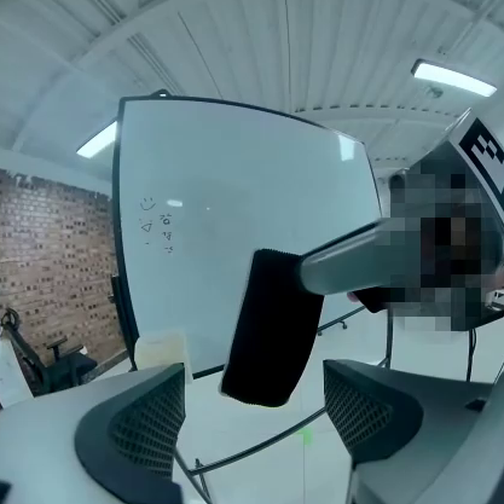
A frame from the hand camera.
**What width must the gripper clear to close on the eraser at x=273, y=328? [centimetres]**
The eraser at x=273, y=328 is roughly 5.7 cm across.

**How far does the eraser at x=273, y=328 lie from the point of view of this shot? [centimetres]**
The photo places the eraser at x=273, y=328 at a depth of 12.3 cm.

